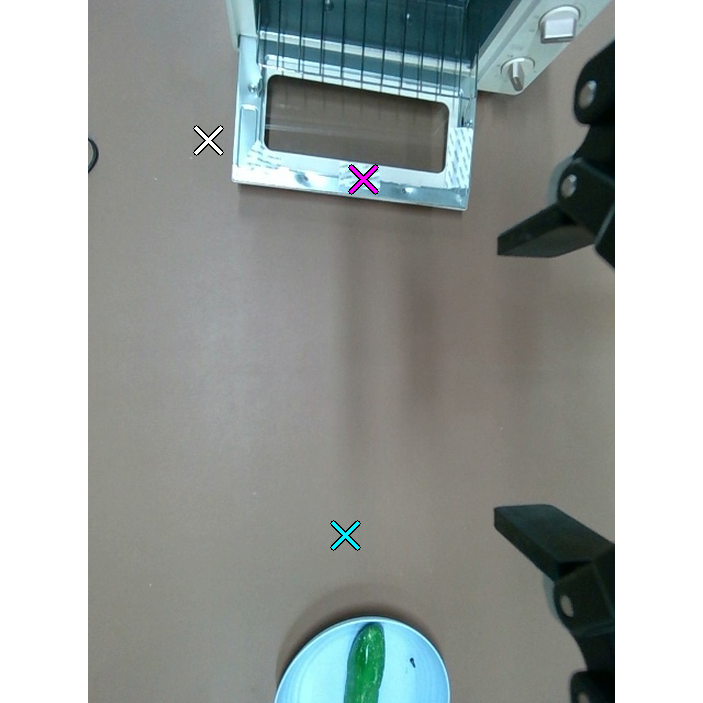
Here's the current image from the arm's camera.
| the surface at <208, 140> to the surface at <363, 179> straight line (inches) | 7.7 |
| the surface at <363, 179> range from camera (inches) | 20.0 |
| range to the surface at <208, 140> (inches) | 20.2 |
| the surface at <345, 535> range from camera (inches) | 21.6 |
